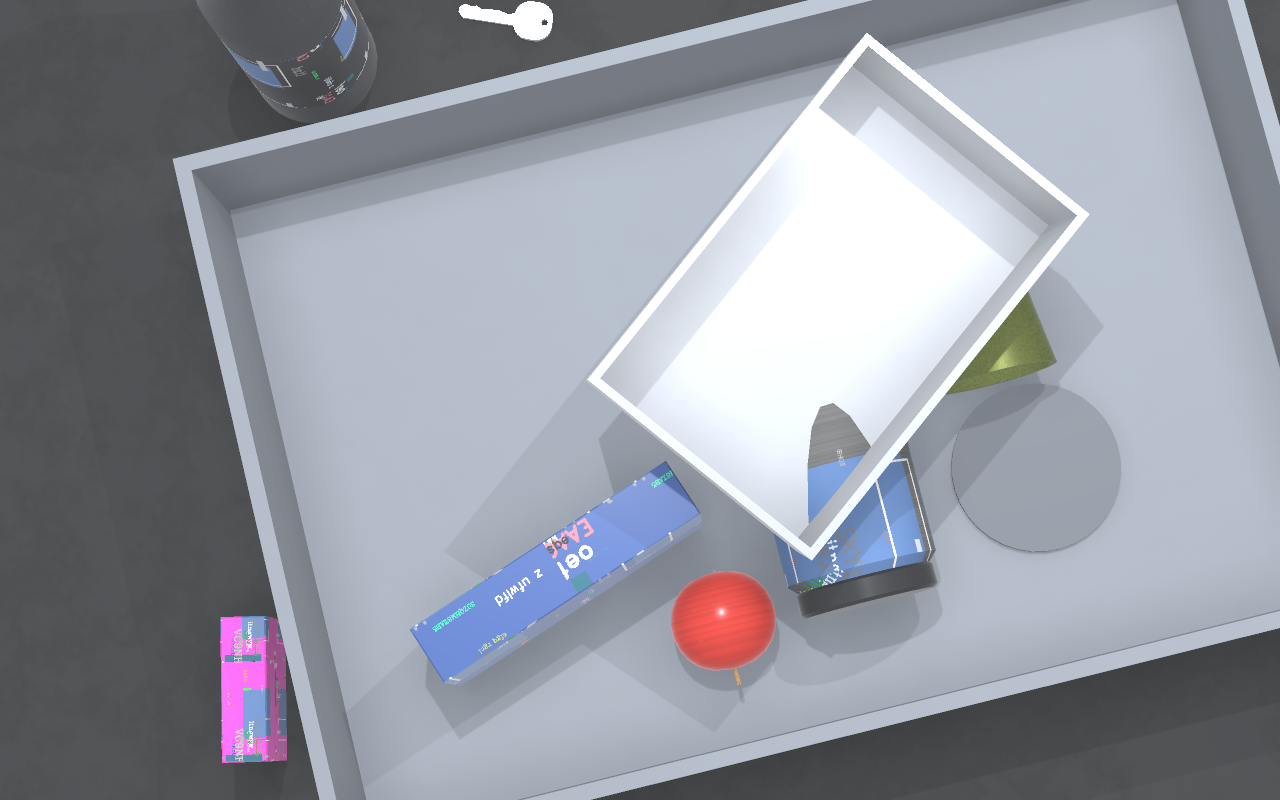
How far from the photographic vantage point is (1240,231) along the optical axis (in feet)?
5.240

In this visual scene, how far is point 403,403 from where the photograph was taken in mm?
1601

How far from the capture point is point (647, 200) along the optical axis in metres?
1.611

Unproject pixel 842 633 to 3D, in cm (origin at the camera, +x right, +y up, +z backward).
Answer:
(11.9, -13.7, -157.6)

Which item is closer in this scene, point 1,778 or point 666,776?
point 666,776

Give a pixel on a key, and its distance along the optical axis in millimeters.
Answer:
(520, 19), 1627 millimeters

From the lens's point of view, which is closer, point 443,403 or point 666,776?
point 666,776

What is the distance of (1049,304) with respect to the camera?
1.596m

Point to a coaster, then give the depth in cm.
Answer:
[1036, 467], 158.0 cm

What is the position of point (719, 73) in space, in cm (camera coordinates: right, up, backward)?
(4.7, 19.2, -158.2)

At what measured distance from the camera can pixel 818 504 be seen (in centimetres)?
150.2

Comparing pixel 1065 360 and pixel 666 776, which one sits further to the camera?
pixel 1065 360

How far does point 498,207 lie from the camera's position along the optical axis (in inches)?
63.52

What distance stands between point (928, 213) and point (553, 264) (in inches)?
9.34

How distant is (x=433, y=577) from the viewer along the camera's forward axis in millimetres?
1588

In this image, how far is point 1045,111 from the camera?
1610mm

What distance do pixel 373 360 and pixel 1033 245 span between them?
397 mm

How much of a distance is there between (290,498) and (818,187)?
0.357 metres

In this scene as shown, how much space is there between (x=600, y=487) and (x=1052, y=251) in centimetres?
31.9
